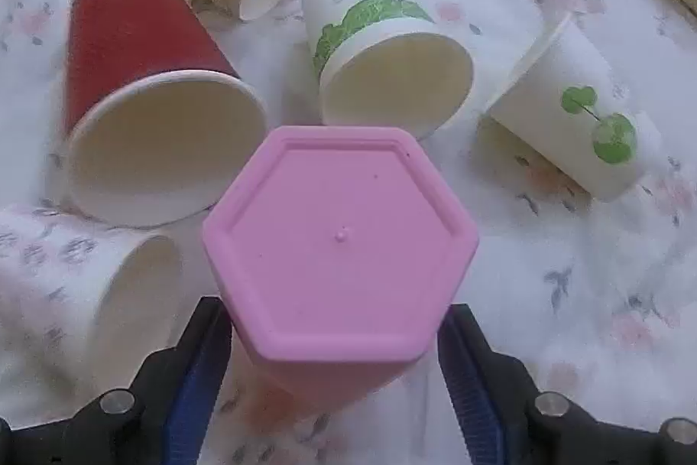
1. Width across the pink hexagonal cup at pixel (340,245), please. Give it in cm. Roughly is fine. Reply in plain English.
The pink hexagonal cup at pixel (340,245) has a width of 5 cm.
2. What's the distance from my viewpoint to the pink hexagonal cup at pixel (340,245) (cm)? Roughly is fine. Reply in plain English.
Measured from the camera, the pink hexagonal cup at pixel (340,245) is 8 cm away.
